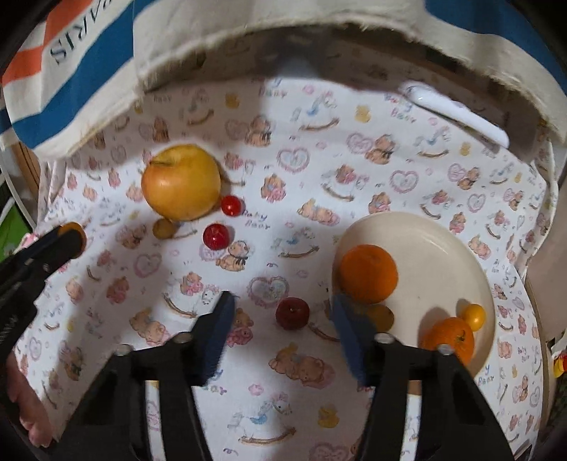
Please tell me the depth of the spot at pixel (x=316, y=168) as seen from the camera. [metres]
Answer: I'd say 0.235 m.
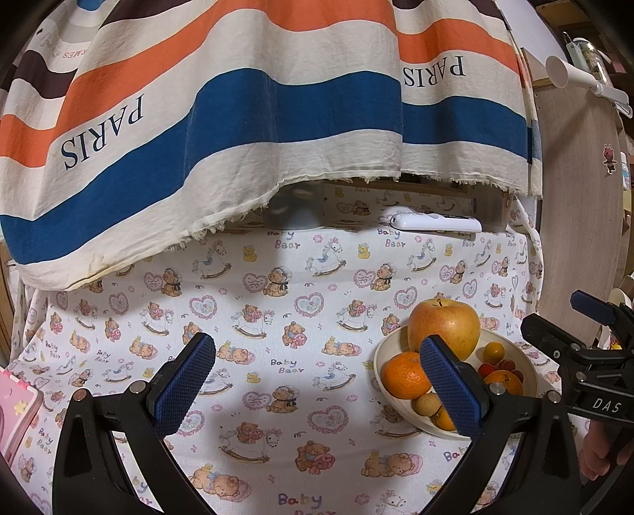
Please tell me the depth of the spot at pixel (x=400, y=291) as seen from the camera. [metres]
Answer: I'd say 0.316 m.
